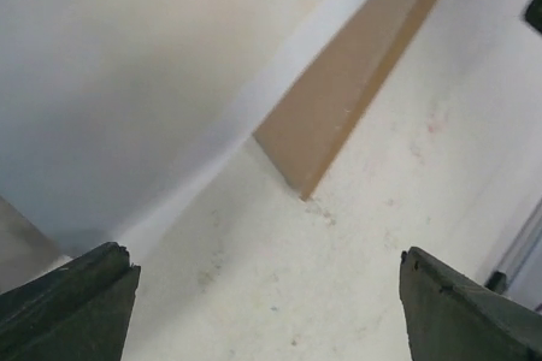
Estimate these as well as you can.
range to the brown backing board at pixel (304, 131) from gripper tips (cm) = 8.4
